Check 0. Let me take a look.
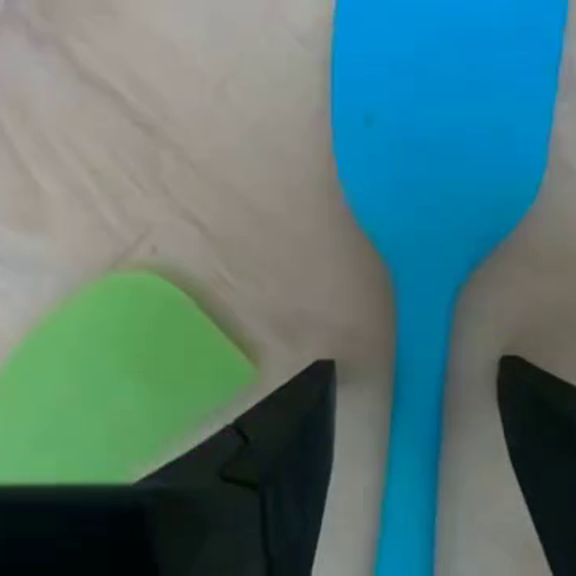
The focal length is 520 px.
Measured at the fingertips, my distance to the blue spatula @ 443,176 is 4 cm.
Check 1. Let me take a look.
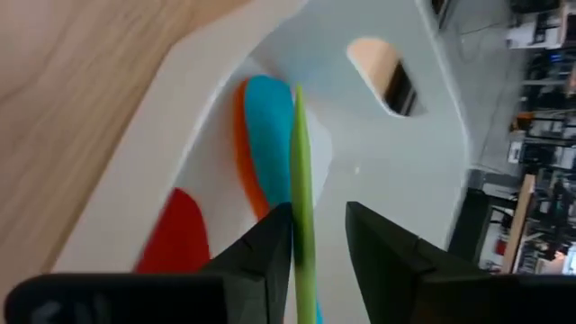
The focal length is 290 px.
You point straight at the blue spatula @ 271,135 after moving 2 cm left and 2 cm up.
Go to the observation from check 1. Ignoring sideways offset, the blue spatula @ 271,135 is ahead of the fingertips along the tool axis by 3 cm.
